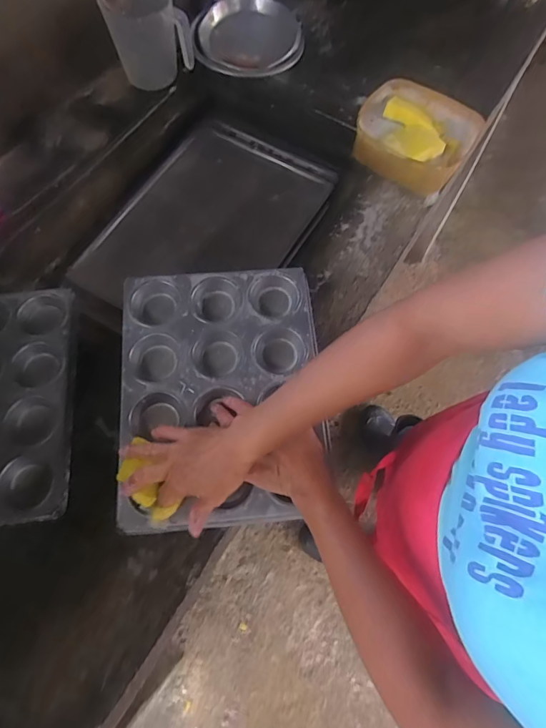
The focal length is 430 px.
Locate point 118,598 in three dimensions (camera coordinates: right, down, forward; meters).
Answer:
(-0.184, 0.279, 0.511)

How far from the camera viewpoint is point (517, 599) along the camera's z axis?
21.7 cm

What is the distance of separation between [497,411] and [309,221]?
65.0 centimetres

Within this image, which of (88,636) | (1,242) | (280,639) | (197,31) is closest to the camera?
(88,636)

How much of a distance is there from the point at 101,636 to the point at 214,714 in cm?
83.0

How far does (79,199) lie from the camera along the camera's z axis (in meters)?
0.801

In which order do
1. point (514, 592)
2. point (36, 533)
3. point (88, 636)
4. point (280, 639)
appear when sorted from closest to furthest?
point (514, 592) < point (88, 636) < point (36, 533) < point (280, 639)

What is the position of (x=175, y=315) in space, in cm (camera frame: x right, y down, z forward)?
(-12.8, -6.3, 56.3)

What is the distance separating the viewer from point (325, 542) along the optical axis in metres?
0.420

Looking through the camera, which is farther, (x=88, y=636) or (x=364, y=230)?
(x=364, y=230)

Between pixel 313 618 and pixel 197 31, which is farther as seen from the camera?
pixel 313 618

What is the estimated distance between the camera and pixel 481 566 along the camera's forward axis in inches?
9.59

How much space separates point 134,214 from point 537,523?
0.843 meters

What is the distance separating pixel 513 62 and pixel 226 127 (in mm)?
698

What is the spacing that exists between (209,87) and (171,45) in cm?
10.8

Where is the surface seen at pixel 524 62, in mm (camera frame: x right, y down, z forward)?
(596, -712, 1015)

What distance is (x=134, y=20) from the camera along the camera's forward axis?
75.9cm

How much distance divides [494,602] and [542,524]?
4.9 centimetres

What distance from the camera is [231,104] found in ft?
2.993

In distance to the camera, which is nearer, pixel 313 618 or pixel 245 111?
pixel 245 111

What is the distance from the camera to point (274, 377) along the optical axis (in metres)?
0.533

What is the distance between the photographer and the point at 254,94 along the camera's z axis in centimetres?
88.0

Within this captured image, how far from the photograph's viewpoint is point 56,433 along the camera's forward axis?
1.820 ft
